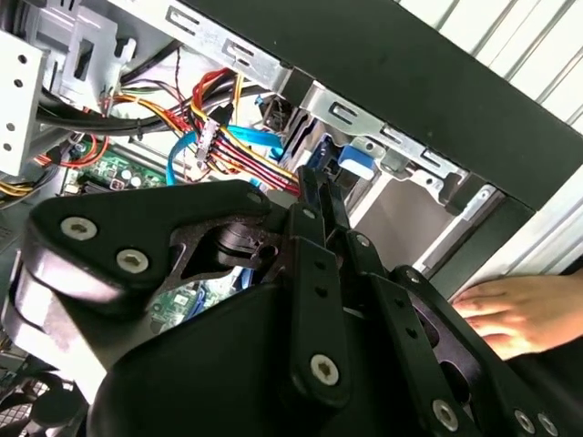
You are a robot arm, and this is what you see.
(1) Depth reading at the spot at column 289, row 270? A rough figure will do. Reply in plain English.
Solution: Somewhere near 9 cm.
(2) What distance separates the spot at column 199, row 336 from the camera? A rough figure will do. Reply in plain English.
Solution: Estimated at 7 cm.
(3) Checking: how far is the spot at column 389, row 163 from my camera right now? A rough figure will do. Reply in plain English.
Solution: 18 cm from the camera.
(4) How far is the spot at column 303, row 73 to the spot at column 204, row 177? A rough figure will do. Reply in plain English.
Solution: Roughly 20 cm in a straight line.
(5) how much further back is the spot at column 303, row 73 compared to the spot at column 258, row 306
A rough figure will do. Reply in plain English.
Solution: Approximately 6 cm.
